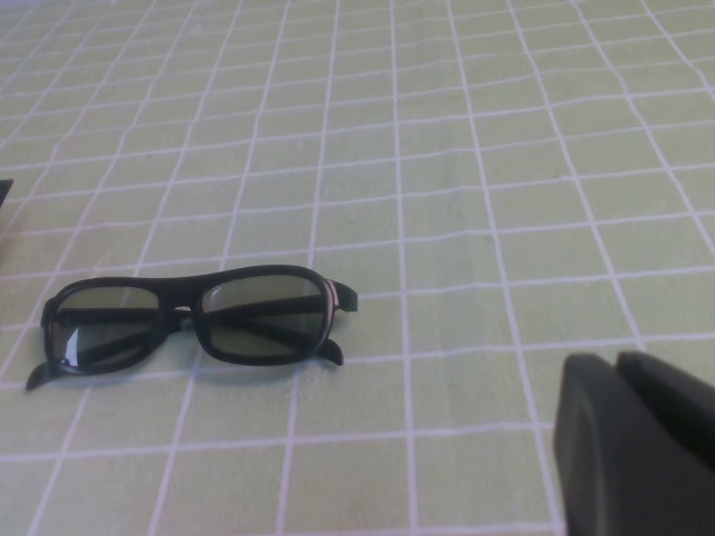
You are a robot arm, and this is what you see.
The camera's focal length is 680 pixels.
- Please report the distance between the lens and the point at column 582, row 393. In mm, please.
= 103
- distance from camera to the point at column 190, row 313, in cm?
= 33.4
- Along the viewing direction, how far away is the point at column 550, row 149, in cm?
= 40.5
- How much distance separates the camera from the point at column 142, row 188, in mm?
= 444
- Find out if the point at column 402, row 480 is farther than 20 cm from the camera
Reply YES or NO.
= YES.
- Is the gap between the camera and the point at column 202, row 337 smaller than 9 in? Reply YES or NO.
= NO.
